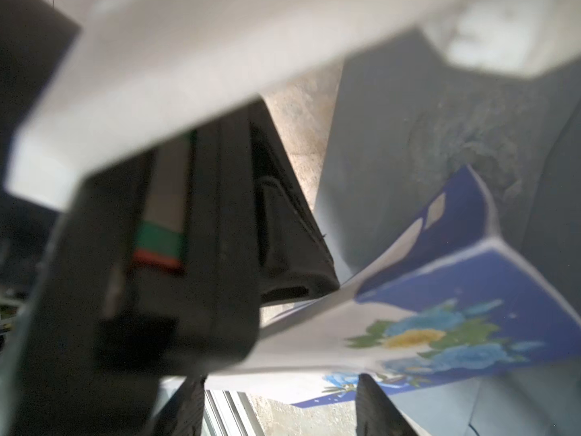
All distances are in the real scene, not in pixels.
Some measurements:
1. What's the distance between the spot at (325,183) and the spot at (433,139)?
Around 5.3 centimeters.
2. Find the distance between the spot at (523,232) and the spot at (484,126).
Around 3.7 centimeters, point to point.
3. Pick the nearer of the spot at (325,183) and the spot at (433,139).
The spot at (433,139) is closer to the camera.
